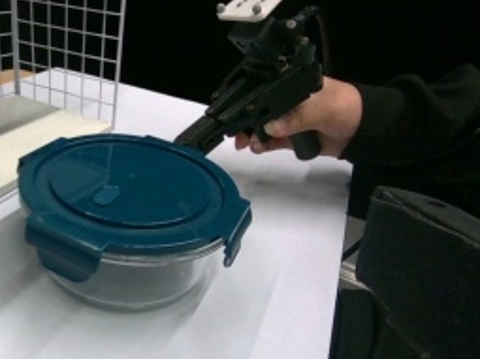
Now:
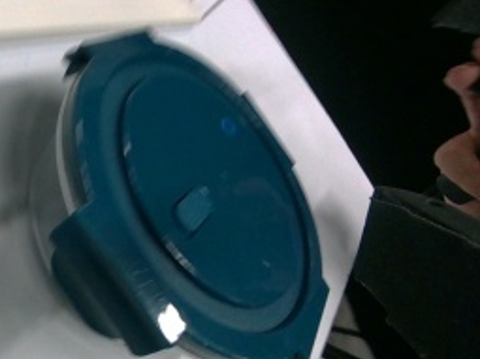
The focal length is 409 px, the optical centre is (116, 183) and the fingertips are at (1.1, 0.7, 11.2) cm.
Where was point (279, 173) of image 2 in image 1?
[177, 156]
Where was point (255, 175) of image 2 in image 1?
[156, 165]
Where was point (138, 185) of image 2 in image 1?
[65, 198]
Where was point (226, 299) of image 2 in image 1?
[146, 226]
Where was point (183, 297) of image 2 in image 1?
[107, 232]
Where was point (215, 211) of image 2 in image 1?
[124, 191]
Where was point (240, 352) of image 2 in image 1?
[157, 243]
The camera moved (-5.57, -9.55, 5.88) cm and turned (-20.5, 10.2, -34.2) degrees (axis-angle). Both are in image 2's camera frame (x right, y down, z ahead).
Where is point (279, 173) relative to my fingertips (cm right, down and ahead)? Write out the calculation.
Match in image 1: (177, 156)
Lens distortion: small
Corrected for the turn = (177, 156) rotated by (20.5, -10.2, 34.2) degrees = (159, 30)
Shift in y = 30 - 173 = -143 px
Pixels from centre = 30 - 183 = -153 px
Depth = (focal length * move down - pixels from centre * move ahead) / shift = (409 * (-9.55) - (-153) * 5.88) / (-143) = (-3905.95 - (-899.64)) / (-143) = -3006.31 / (-143) = 21.0 cm
Right of the camera = (x - centre x) * depth / focal length = (279 - 116) * 21.0 / 409 = 8.4 cm
Down from the camera = (y - centre y) * depth / focal length = (173 - 183) * 21.0 / 409 = -0.5 cm
From the fingertips = (right, down, depth) - fingertips = (8.4, -0.5, 21.0) - (1.1, 0.7, 11.2) = (7.3, -1.2, 9.8) cm
Is that point where the fingertips would close? no
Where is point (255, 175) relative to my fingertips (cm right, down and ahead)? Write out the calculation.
Match in image 1: (156, 165)
Lens distortion: small
Corrected for the turn = (156, 165) rotated by (20.5, -10.2, 34.2) degrees = (135, 25)
Shift in y = 25 - 175 = -150 px
Pixels from centre = 25 - 183 = -158 px
Depth = (focal length * move down - pixels from centre * move ahead) / shift = (409 * (-9.55) - (-158) * 5.88) / (-150) = (-3905.95 - (-929.04)) / (-150) = -2976.91 / (-150) = 19.8 cm
Right of the camera = (x - centre x) * depth / focal length = (255 - 116) * 19.8 / 409 = 6.7 cm
Down from the camera = (y - centre y) * depth / focal length = (175 - 183) * 19.8 / 409 = -0.4 cm
From the fingertips = (right, down, depth) - fingertips = (6.7, -0.4, 19.8) - (1.1, 0.7, 11.2) = (5.6, -1.1, 8.6) cm
Is that point where the fingertips would close? no
